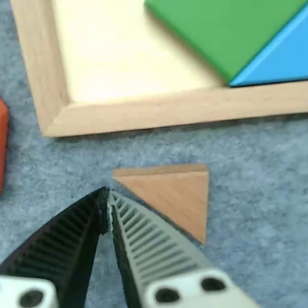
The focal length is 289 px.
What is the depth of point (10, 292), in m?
0.072
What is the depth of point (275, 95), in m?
0.093
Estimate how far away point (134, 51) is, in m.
0.094
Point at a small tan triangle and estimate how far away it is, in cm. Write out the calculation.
Pixel: (172, 192)
Edges: (156, 210), (190, 164)
Size in pixels = √((190 − 156)² + (210 − 164)²) = 57 px
Real size ≈ 2.2 cm
Depth = focal length × real size ÷ size in pixels = 289 × 2.2 ÷ 57 = 11.2 cm
